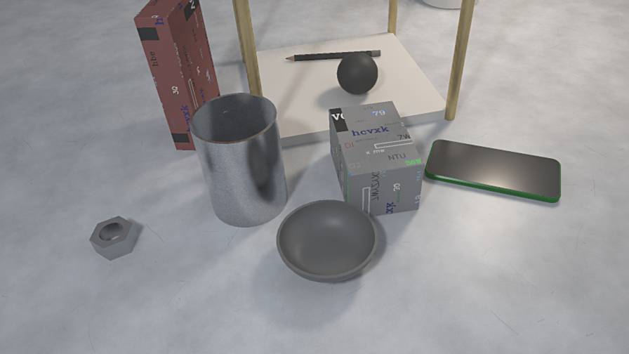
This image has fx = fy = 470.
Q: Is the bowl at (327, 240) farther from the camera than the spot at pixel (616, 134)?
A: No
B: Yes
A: A: No
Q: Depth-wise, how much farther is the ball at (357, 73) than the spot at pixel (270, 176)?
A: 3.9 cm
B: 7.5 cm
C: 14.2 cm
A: C: 14.2 cm
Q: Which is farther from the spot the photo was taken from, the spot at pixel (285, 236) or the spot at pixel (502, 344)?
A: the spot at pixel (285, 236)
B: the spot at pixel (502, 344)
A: A: the spot at pixel (285, 236)
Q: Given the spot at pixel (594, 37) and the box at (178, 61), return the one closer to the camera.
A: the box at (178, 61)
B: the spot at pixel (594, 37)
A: A: the box at (178, 61)
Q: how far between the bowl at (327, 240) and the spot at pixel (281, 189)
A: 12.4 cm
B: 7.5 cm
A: B: 7.5 cm
